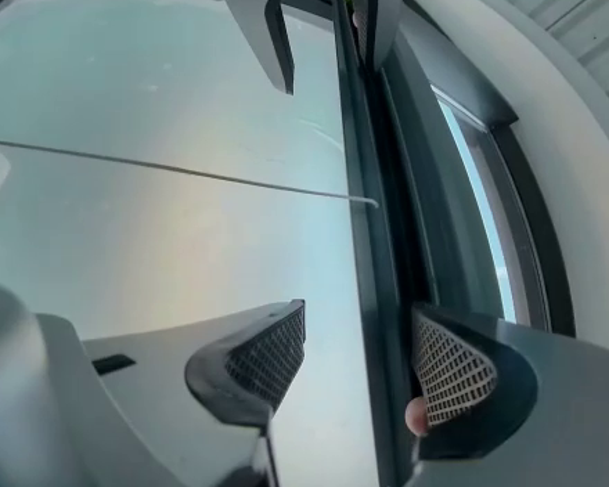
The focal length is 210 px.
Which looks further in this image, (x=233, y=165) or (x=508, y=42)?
(x=508, y=42)

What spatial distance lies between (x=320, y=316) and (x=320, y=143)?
0.174 meters

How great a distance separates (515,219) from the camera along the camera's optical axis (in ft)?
1.505

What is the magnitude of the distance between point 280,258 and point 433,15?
178.1 cm

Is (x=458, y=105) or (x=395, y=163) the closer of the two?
(x=395, y=163)

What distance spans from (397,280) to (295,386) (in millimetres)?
117

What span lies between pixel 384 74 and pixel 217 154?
0.515ft

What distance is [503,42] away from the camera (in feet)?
1.250

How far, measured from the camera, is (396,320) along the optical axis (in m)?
0.118

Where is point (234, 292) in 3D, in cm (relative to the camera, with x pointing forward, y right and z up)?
(15.9, -5.2, -3.7)

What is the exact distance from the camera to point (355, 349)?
0.179m

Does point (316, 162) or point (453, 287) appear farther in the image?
point (316, 162)

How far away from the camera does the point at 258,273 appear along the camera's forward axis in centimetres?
16.7

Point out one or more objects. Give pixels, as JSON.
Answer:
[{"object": "bar", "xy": [373, 262]}]

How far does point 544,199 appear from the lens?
0.410 meters

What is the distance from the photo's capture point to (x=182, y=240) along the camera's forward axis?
152mm

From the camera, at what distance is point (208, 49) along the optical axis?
0.600 feet

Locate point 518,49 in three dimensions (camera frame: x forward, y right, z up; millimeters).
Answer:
(333, 864, 790)
